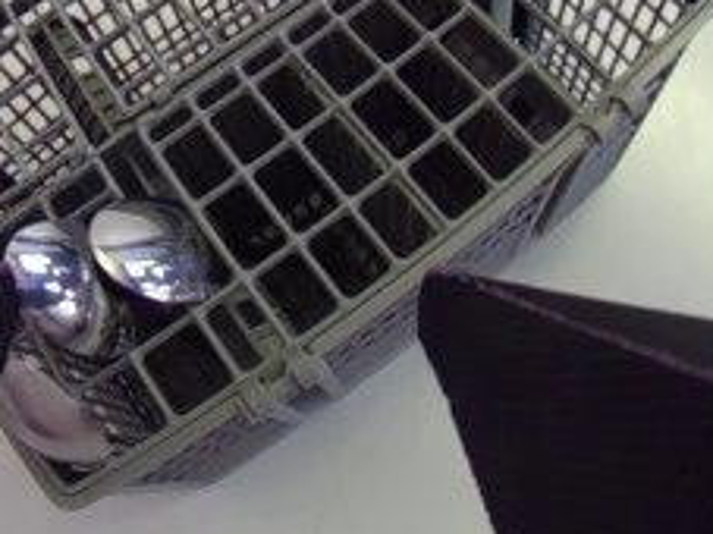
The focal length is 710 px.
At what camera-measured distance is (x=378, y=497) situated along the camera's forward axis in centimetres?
25.6

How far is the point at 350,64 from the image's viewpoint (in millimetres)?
178

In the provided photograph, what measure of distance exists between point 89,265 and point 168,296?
0.019 meters

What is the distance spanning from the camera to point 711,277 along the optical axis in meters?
0.270

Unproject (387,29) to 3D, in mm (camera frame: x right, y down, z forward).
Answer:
(9, -60, 177)

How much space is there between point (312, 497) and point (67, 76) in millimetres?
171

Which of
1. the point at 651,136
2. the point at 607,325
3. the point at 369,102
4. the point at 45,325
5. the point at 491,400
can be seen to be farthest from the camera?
the point at 651,136

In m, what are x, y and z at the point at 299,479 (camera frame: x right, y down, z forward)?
(-0.018, 0.080, 0.258)

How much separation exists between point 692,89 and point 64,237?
27.1 cm

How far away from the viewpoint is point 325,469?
259mm

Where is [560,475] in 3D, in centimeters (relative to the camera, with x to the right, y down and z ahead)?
(2.3, 2.4, 7.6)

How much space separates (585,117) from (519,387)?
0.098 m

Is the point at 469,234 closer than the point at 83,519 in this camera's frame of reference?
Yes

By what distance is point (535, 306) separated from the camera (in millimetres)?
82

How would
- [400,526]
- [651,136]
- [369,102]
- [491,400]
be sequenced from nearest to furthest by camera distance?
[491,400] → [369,102] → [400,526] → [651,136]

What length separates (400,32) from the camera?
0.177m

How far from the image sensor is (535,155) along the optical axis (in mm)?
161

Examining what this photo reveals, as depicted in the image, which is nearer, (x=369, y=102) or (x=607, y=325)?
(x=607, y=325)

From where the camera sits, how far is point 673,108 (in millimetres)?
291

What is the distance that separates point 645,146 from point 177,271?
0.216 meters

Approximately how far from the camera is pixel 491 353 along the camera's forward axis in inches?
3.64

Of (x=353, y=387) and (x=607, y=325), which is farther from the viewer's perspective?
(x=353, y=387)

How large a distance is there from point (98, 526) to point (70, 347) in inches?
5.57
